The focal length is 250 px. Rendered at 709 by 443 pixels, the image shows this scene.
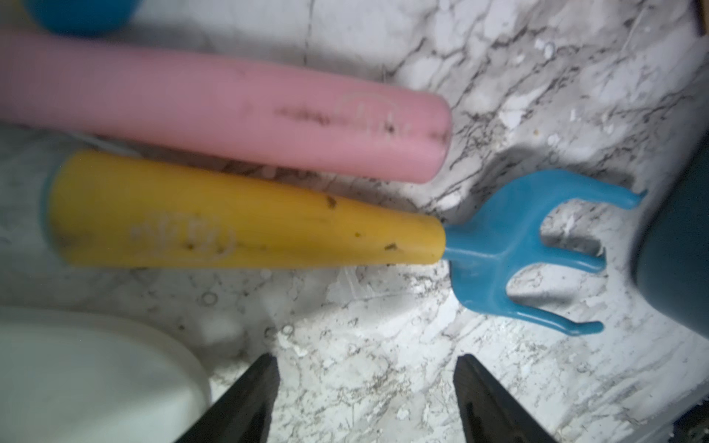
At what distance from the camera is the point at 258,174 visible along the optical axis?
7.7 cm

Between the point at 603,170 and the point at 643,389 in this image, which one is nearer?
the point at 603,170

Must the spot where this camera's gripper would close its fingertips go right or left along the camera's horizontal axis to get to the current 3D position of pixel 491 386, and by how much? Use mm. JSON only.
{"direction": "right", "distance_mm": 39}

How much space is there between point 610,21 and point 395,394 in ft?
0.57

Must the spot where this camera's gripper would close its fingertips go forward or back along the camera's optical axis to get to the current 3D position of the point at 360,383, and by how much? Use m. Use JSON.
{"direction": "forward", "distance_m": 0.021}

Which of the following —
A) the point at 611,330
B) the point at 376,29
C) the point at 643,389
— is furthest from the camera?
the point at 643,389

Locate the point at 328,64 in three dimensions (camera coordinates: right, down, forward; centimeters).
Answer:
(-1.0, -4.5, 7.4)

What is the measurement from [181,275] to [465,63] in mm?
116

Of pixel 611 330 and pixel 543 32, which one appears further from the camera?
pixel 611 330

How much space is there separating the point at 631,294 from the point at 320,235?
20.7cm

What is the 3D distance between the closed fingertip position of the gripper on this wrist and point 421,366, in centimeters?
4.5

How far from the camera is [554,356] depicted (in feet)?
0.51

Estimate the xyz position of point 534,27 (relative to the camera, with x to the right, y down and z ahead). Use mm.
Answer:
(61, -66, 88)

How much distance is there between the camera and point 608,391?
0.19 m

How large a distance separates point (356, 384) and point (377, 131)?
0.349 ft

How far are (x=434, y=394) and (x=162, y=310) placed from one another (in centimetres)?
13.1

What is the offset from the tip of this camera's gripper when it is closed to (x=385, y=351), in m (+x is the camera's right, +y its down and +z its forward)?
(0.011, 0.004, 0.020)

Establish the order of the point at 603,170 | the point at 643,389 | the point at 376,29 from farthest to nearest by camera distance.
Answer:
1. the point at 643,389
2. the point at 603,170
3. the point at 376,29

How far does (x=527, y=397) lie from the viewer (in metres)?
0.16

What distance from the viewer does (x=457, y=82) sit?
0.09 metres

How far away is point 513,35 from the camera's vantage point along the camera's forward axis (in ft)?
0.28

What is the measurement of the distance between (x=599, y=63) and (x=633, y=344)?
0.625 ft

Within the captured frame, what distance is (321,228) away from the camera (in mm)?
68

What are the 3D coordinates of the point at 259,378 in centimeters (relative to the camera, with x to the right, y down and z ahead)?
(-3.5, 4.8, 8.3)

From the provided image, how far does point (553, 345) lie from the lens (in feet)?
0.49

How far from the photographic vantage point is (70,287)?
0.237 feet

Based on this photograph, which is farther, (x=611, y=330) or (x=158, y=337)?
(x=611, y=330)
